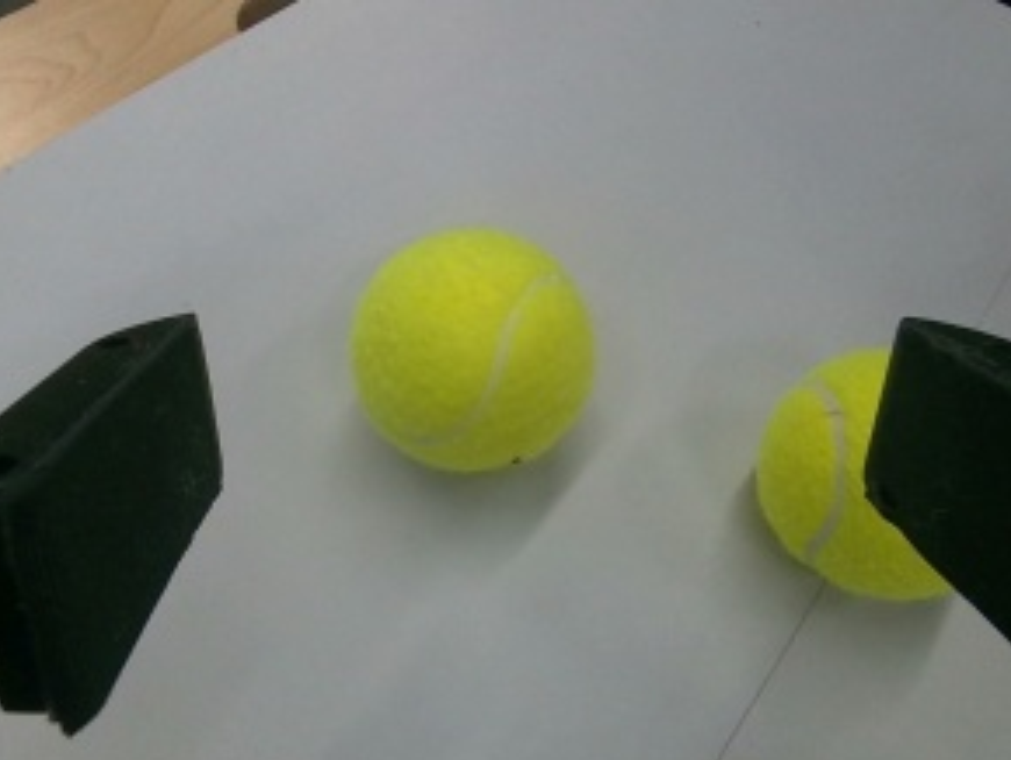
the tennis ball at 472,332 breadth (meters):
0.06
